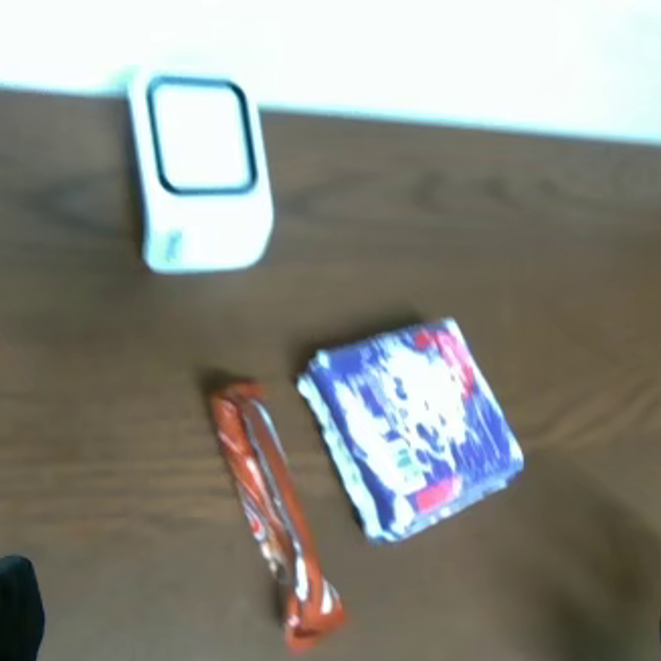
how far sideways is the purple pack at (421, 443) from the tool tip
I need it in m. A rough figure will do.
0.05 m right
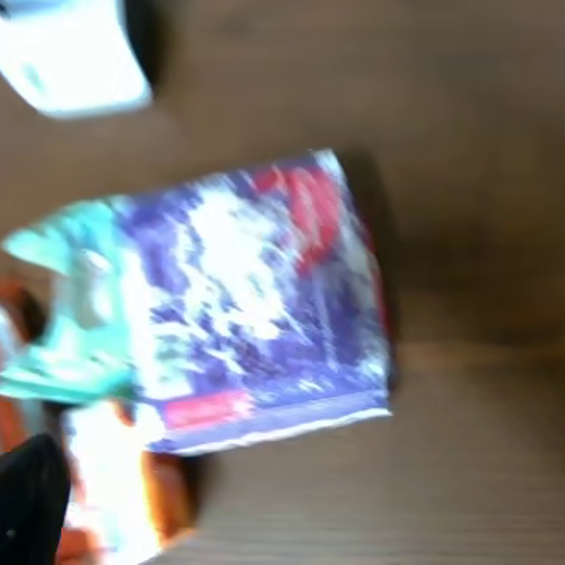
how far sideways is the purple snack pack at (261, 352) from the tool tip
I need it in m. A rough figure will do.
0.02 m left
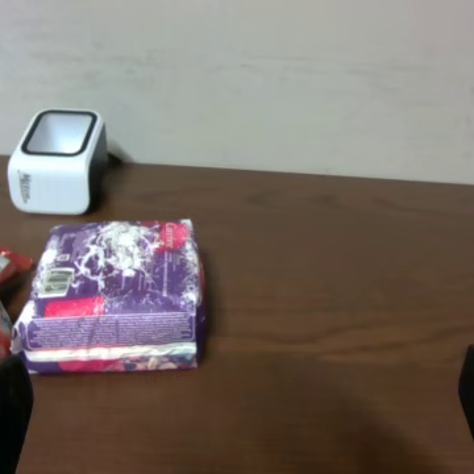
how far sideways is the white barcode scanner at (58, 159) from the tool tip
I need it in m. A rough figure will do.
0.19 m left
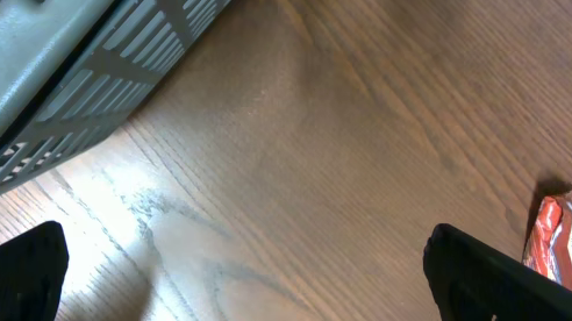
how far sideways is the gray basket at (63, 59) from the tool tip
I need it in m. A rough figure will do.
0.05 m left
